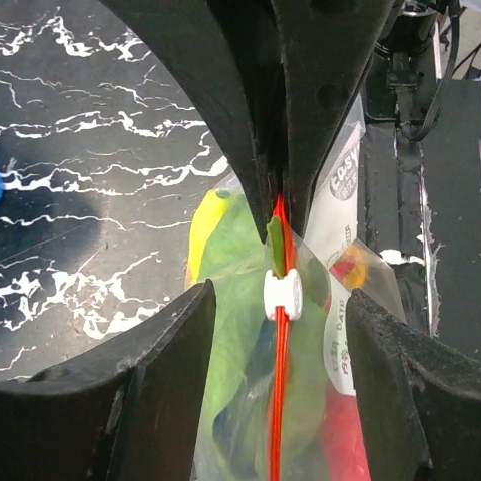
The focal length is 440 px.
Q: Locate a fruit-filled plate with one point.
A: not in frame
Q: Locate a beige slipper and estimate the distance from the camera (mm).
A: not found
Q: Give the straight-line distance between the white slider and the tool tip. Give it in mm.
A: 14
